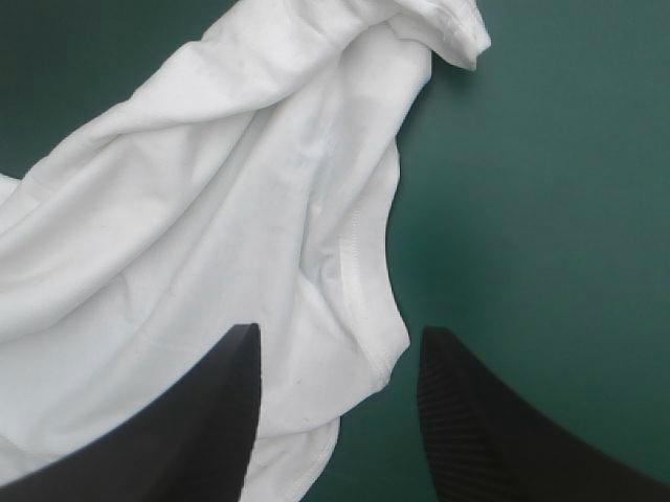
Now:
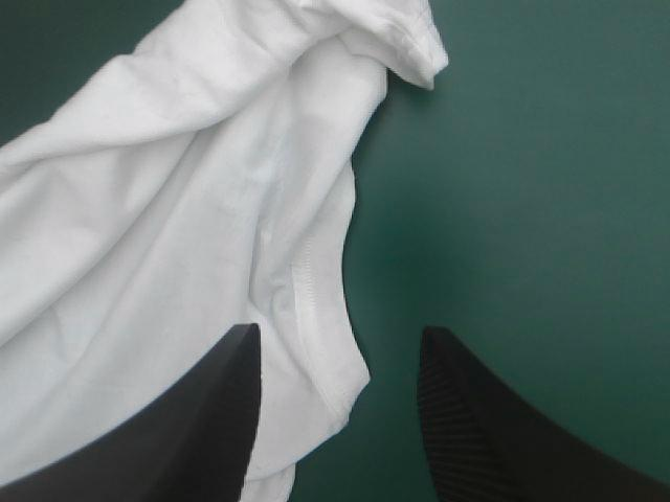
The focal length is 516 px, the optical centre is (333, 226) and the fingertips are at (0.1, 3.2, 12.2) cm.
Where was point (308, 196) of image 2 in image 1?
[356, 171]
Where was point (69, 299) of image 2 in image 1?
[138, 265]
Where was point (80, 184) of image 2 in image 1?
[153, 158]
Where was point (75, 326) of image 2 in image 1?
[143, 291]
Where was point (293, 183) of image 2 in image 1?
[343, 159]
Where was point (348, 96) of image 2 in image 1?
[395, 78]
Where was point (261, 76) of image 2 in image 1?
[317, 59]
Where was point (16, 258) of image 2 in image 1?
[93, 226]
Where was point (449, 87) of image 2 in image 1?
[490, 70]
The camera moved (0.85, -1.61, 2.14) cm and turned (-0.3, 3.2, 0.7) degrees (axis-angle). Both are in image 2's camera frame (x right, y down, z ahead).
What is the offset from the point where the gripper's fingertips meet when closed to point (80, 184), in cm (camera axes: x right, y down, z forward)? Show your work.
Same point in image 1: (153, 158)
Lens distortion: small
With the camera's turn undone = (153, 158) rotated by (0.3, -3.2, -0.7) degrees = (119, 156)
Shift in x = 119 − 80 = 39 px
Pixels from centre = 119 − 333 = -214 px
Depth = (focal length × move right − pixels from centre × move ahead) / shift = (516 × 0.85 − (-214) × 2.14) / 39 = (438.6 − (-457.96)) / 39 = 896.56 / 39 = 23.0 cm
Right of the camera = (x − centre x) × depth / focal length = (80 − 333) × 23.0 / 516 = -11.3 cm
Down from the camera = (y − centre y) × depth / focal length = (184 − 226) × 23.0 / 516 = -1.9 cm
From the fingertips = (right, down, depth) − fingertips = (-11.3, -1.9, 23.0) − (0.1, 3.2, 12.2) = (-11.4, -5.1, 10.8) cm
If I closed now, would that point be between the fingertips? no
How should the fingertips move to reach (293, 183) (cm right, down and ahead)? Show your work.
Same point in image 1: (343, 159)
Lens distortion: small
With the camera's turn undone = (343, 159) rotated by (0.3, -3.2, -0.7) degrees = (313, 156)
Shift in y = 156 − 183 = -27 px
Pixels from centre = 156 − 226 = -70 px
Depth = (focal length × move down − pixels from centre × move ahead) / shift = (516 × (-1.61) − (-70) × 2.14) / (-27) = (-830.76 − (-149.8)) / (-27) = -680.96 / (-27) = 25.2 cm
Right of the camera = (x − centre x) × depth / focal length = (293 − 333) × 25.2 / 516 = -2.0 cm
Down from the camera = (y − centre y) × depth / focal length = (183 − 226) × 25.2 / 516 = -2.1 cm
From the fingertips = (right, down, depth) − fingertips = (-2.0, -2.1, 25.2) − (0.1, 3.2, 12.2) = (-2.1, -5.3, 13.0) cm
If I closed now, would that point be between the fingertips? no
